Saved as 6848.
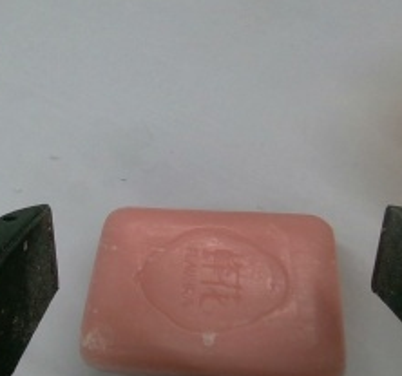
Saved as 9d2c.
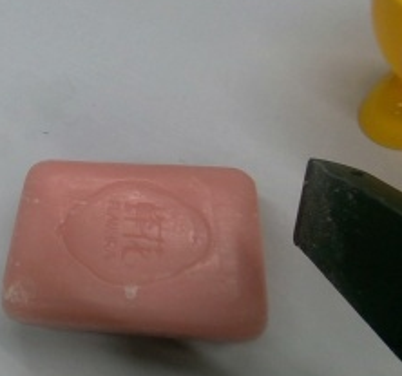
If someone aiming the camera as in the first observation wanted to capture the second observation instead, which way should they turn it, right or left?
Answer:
right
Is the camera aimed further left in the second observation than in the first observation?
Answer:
no
